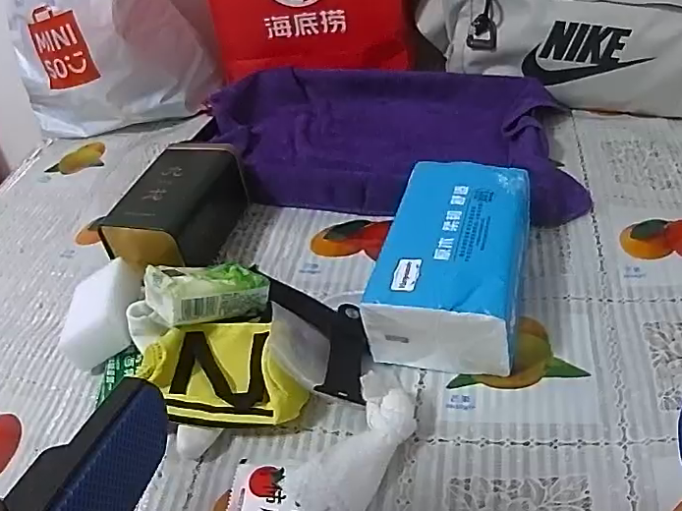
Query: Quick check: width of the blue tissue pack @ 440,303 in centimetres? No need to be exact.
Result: 9
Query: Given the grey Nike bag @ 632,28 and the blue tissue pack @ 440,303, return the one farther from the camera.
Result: grey Nike bag
